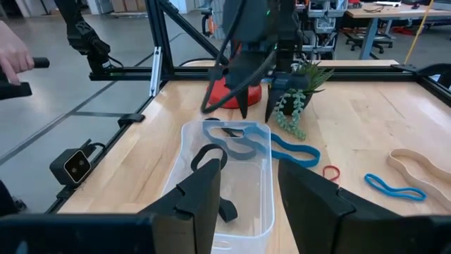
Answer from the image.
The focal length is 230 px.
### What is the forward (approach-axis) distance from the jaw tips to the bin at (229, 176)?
around 23.2 cm

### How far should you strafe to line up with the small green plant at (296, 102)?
right by 13.1 cm

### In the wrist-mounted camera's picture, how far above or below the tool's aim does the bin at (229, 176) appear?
down by 15.0 cm

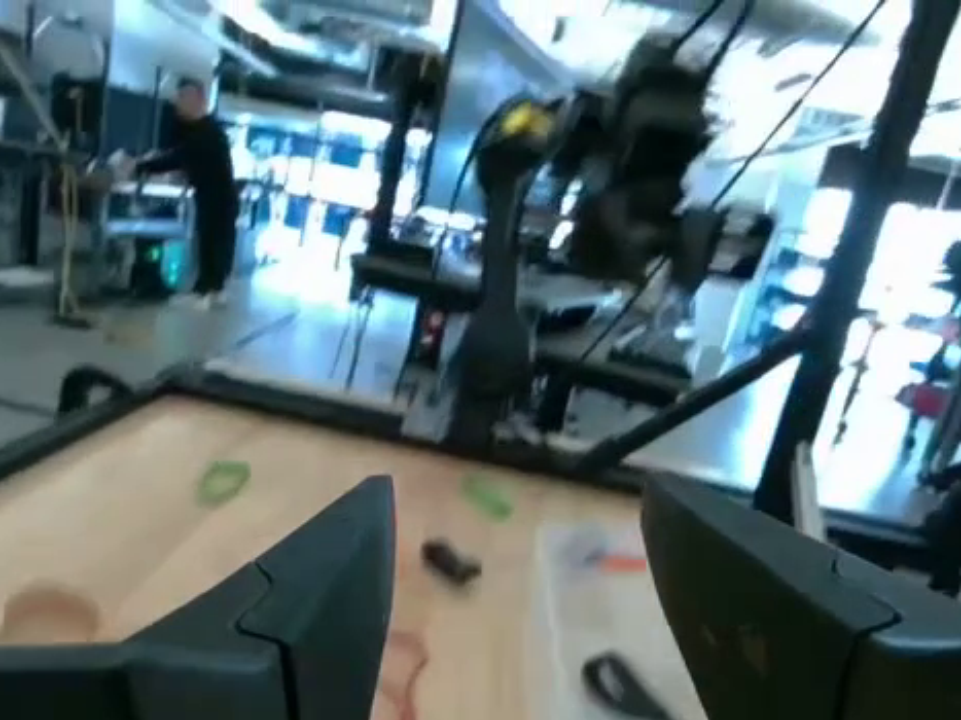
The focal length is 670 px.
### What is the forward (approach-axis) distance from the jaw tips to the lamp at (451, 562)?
around 34.5 cm

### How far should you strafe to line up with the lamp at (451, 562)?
left by 1.4 cm

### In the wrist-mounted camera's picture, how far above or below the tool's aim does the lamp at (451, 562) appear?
down by 25.9 cm

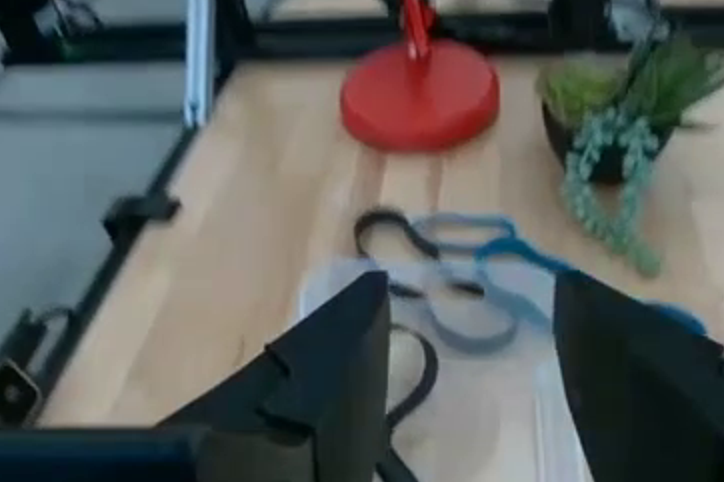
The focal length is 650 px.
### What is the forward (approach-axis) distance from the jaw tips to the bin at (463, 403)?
around 21.0 cm

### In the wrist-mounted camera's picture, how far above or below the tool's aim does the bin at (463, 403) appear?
down by 19.2 cm

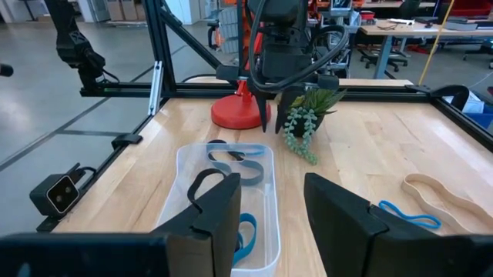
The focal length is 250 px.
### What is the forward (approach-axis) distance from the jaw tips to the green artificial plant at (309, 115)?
around 37.1 cm

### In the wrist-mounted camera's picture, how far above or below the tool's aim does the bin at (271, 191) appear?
down by 16.1 cm

